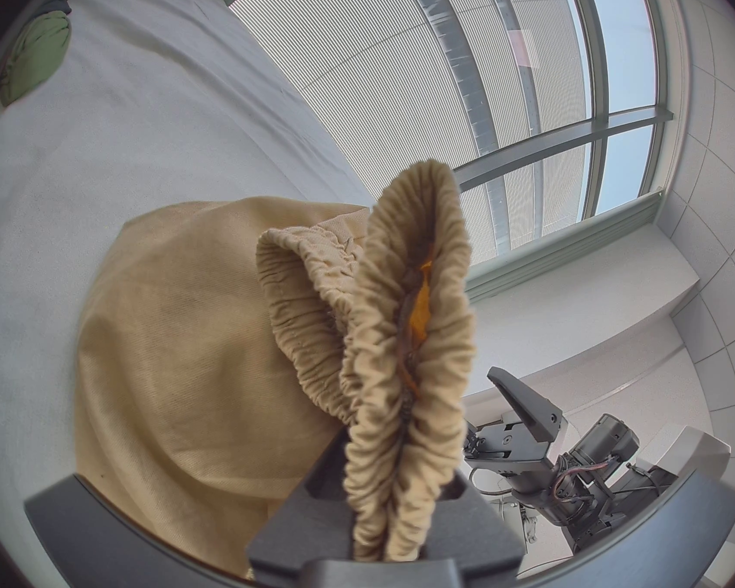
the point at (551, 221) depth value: 141 centimeters.
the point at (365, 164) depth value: 114 centimeters.
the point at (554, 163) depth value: 105 centimeters.
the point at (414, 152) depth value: 111 centimeters.
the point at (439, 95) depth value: 86 centimeters.
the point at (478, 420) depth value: 201 centimeters.
